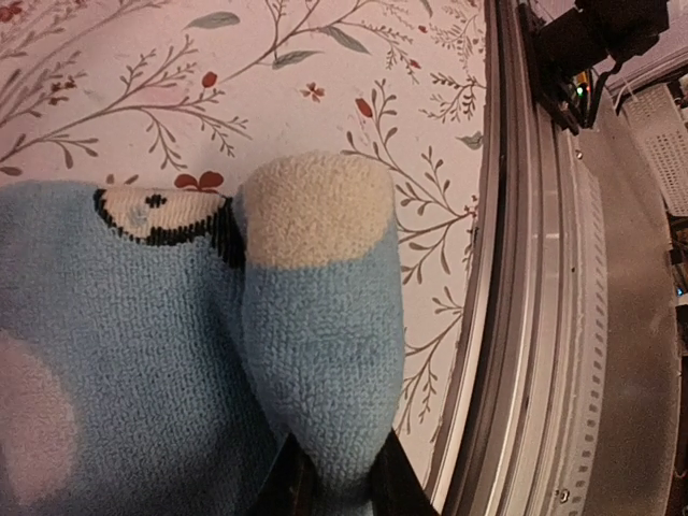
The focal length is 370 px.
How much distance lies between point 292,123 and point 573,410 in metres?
0.232

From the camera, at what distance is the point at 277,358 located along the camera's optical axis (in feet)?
0.233

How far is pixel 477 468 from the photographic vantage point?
15.1cm

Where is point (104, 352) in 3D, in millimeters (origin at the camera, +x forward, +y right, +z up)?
(72, -56, -23)

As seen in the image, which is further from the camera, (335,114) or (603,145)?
(603,145)

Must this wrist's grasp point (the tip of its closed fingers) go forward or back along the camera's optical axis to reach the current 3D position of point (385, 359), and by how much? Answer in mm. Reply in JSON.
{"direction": "back", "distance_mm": 19}

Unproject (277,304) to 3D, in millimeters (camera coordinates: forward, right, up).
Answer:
(73, -13, -10)

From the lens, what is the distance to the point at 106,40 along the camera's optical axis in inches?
4.11

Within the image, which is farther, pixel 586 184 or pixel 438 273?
pixel 586 184

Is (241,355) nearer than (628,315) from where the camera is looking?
Yes

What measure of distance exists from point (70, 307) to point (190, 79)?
0.305 ft

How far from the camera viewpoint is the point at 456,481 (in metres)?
0.146

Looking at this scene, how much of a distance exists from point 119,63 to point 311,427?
0.441 ft

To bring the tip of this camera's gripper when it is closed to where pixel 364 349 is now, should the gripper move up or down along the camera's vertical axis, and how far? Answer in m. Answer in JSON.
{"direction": "up", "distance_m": 0.032}

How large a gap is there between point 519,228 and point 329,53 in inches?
5.82

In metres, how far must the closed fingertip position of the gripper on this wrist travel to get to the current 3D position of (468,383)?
0.080

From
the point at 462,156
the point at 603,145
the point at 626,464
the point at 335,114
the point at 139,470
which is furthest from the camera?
the point at 603,145

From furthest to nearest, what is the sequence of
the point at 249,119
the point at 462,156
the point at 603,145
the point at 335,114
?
1. the point at 603,145
2. the point at 462,156
3. the point at 335,114
4. the point at 249,119

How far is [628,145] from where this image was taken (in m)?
0.444

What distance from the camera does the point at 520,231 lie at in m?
0.205

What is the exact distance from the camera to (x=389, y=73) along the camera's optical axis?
0.572ft

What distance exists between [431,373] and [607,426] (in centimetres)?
21.1

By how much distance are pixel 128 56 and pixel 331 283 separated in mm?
117

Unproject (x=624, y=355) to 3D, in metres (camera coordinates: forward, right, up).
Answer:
(0.252, 0.254, -0.092)

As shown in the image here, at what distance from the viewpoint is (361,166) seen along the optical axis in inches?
3.18

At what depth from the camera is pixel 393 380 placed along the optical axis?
7.6 centimetres

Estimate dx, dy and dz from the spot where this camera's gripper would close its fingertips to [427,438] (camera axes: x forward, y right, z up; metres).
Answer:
(0.039, 0.035, -0.023)
